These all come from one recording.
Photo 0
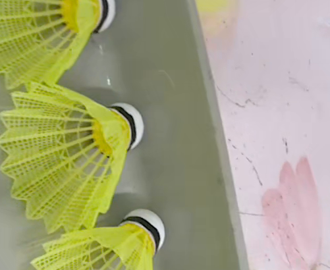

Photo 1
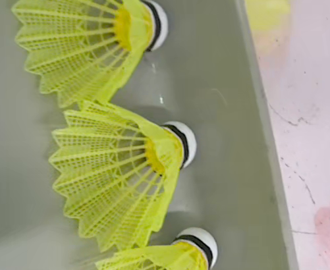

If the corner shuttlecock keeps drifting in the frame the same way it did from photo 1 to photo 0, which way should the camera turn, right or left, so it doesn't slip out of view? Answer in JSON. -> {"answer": "left"}
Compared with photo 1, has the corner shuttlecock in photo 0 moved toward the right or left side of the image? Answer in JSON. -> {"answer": "left"}
